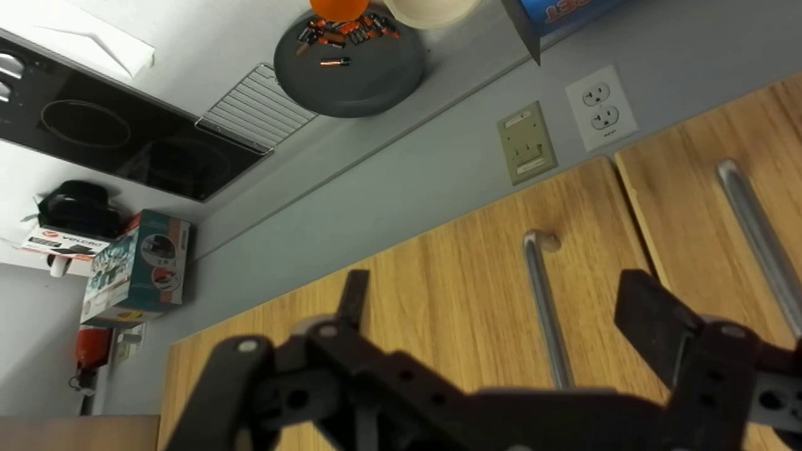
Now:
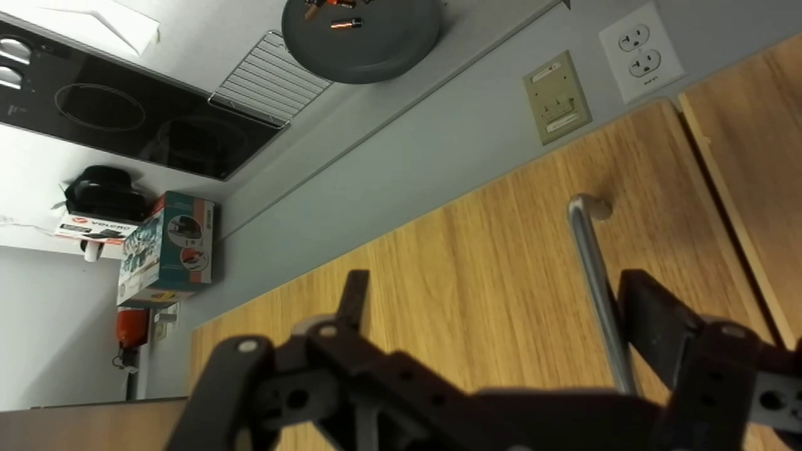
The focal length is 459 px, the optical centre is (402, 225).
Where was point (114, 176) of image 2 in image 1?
[91, 192]
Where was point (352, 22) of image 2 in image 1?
[341, 61]
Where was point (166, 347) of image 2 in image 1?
[126, 369]
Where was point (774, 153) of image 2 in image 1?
[684, 205]
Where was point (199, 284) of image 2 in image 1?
[169, 305]
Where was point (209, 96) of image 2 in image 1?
[196, 120]
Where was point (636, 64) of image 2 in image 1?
[598, 117]
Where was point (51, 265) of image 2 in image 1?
[12, 279]
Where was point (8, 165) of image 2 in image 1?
out of view
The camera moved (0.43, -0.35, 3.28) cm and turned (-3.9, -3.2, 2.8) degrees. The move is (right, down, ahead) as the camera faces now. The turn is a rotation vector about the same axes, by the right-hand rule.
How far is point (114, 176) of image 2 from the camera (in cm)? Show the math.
Same point in image 1: (91, 192)
Lens distortion: small
Corrected for the turn = (91, 192) rotated by (3.9, 3.2, -2.8) degrees = (123, 176)
Shift in x = 123 - 114 = 9 px, too small to triangulate
Depth: about 113.5 cm
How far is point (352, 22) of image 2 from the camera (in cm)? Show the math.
Same point in image 1: (341, 61)
Lens distortion: small
Corrected for the turn = (341, 61) rotated by (3.9, 3.2, -2.8) degrees = (357, 29)
Shift in y = 29 - 22 = 7 px, too small to triangulate
Depth: about 77.1 cm
